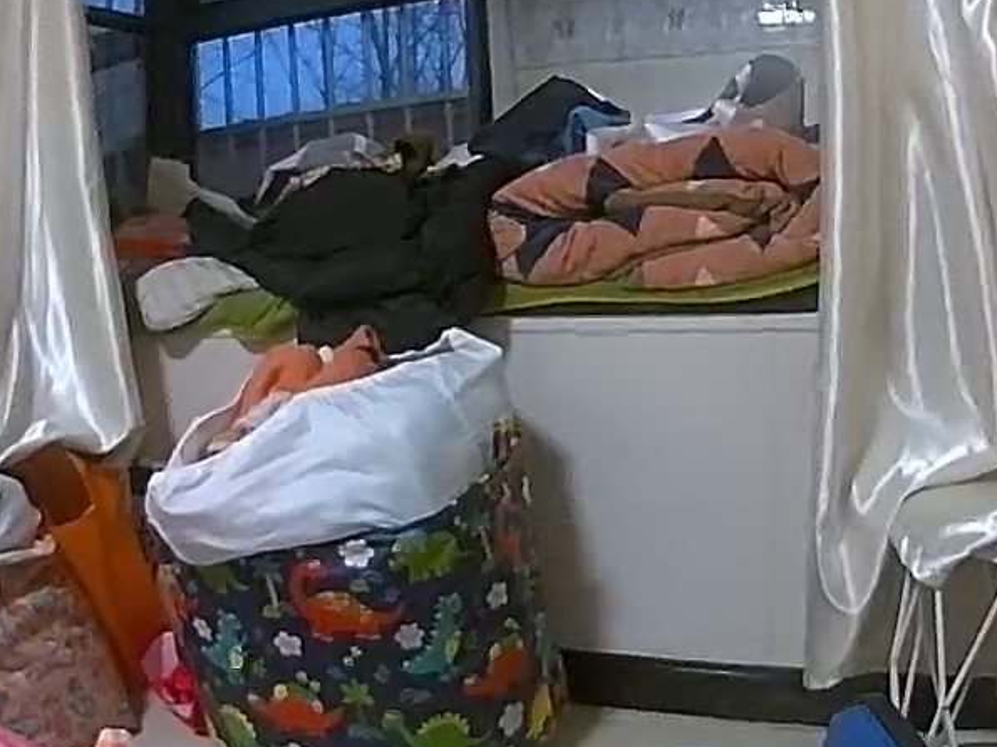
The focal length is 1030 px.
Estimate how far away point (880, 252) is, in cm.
120.8
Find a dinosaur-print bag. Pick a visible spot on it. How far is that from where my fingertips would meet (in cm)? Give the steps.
Where the fingertips would meet: at (415, 702), depth ~ 12.9 cm
Dinosaur-print bag: at (381, 669), depth ~ 126.4 cm
Forward = object depth - fingertip depth = 126.4 - 12.9 = 113.5 cm
Right of the fingertips ~ -3.4 cm
Down from the fingertips ~ 27.7 cm
Total distance = sqrt(forward**2 + right**2 + down**2) = sqrt(113.5**2 + (-3.4)**2 + 27.7**2) = 116.9 cm
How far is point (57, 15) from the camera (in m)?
1.743
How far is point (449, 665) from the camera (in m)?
1.277
